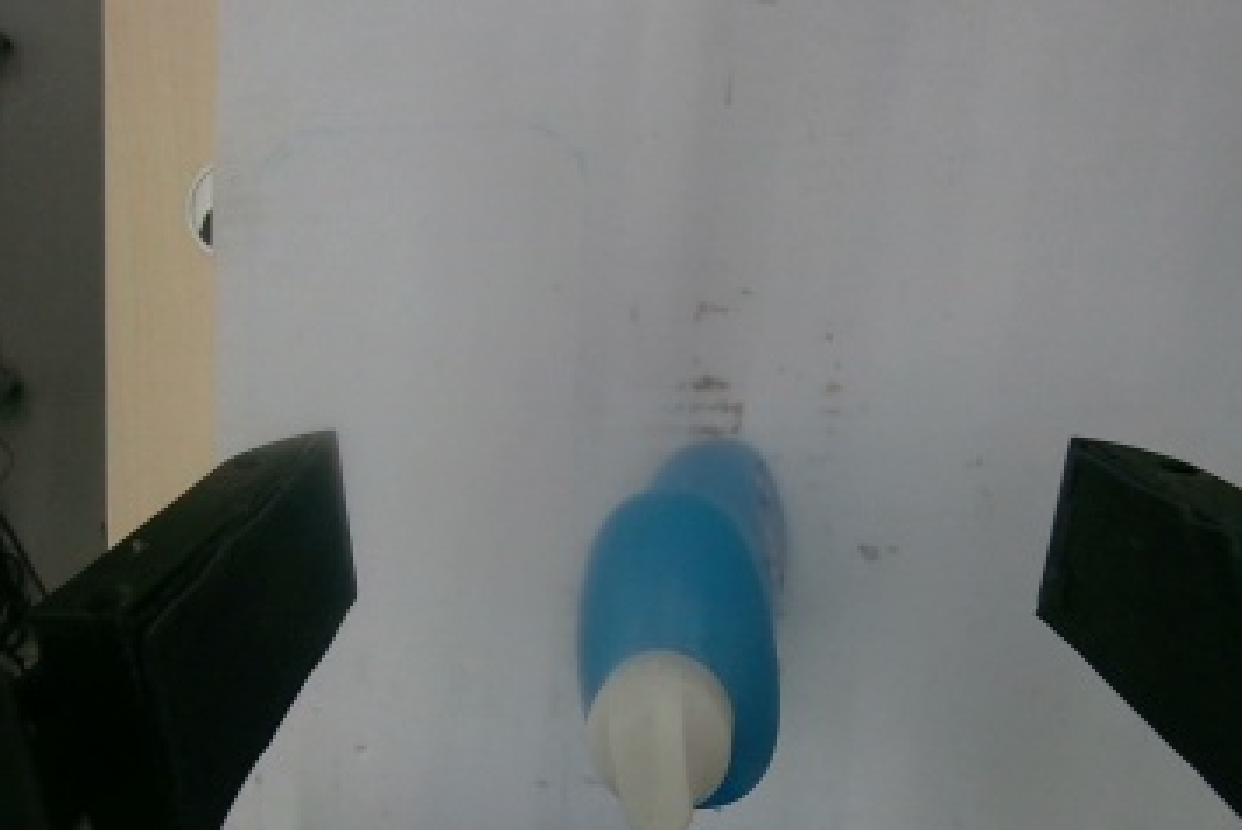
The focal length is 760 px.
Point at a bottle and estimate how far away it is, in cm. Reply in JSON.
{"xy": [680, 670], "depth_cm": 17.1}
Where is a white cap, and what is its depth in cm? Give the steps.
Pixel: (659, 726)
Endpoints: (589, 740), (729, 740)
Span in the image = 729 - 589 = 140 px
True span ≈ 3.1 cm
Distance = focal length * true span / span in the image = 760 * 3.1 / 140 = 16.8 cm
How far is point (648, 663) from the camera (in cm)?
17.2
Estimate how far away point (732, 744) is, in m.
0.177
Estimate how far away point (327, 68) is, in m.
0.375
